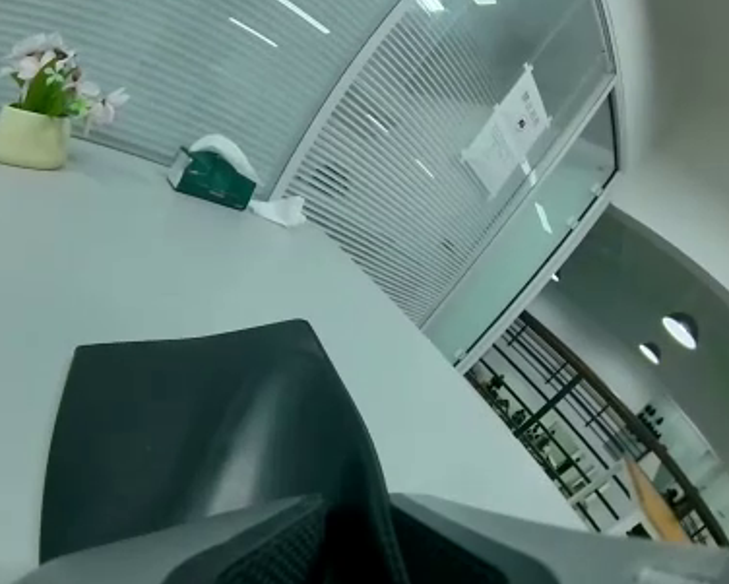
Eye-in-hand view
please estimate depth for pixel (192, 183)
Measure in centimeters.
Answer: 49.3 centimeters
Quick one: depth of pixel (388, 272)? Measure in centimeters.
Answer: 121.9 centimeters
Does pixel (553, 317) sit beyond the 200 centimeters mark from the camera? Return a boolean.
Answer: True
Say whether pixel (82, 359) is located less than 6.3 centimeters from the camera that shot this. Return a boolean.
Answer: False
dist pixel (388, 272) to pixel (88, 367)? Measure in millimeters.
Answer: 1131 millimeters
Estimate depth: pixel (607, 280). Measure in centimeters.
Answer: 387.9 centimeters
